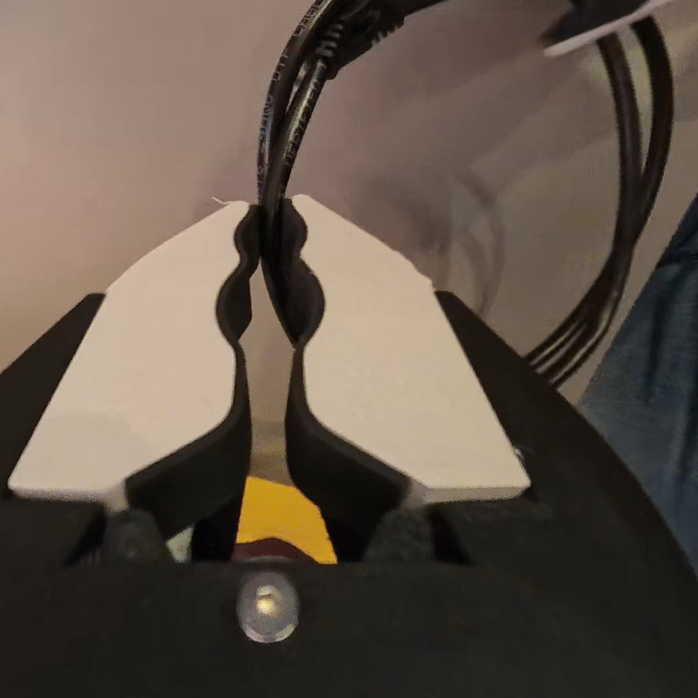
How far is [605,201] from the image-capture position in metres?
0.27

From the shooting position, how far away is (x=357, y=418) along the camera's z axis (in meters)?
0.07

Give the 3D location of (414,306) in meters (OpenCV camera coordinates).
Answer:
(0.011, -0.009, 0.093)

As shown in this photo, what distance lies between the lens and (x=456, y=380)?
8.2cm

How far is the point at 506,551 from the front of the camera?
6.6 centimetres

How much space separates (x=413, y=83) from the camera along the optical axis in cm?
22.8

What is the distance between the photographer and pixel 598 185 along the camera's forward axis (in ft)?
0.88

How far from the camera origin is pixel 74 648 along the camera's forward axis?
4.9 centimetres

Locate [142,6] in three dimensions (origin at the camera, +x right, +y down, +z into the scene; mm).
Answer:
(-88, -148, 188)

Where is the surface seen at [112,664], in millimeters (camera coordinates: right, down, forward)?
(-21, 27, 49)

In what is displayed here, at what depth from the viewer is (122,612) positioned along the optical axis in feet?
0.17

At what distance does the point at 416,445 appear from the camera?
7.4cm
